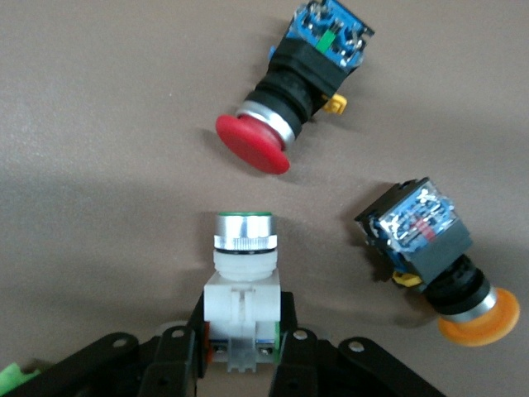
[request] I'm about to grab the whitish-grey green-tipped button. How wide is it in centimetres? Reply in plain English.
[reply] Best guess: 1.5 cm.
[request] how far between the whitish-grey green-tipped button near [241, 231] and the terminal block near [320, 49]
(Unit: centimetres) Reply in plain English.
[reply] approx 8.5 cm
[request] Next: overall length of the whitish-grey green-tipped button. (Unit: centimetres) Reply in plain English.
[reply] It measures roughly 2.5 cm.
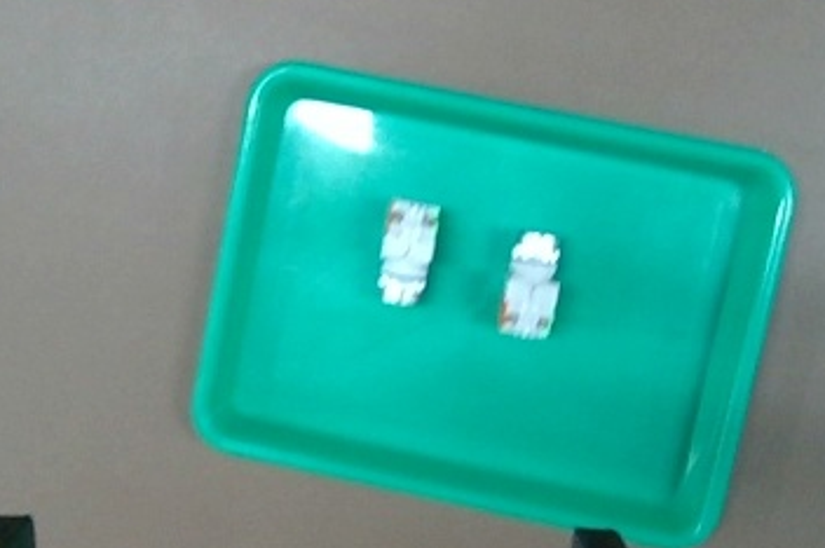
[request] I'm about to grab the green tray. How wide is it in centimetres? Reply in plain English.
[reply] Best guess: 33.9 cm.
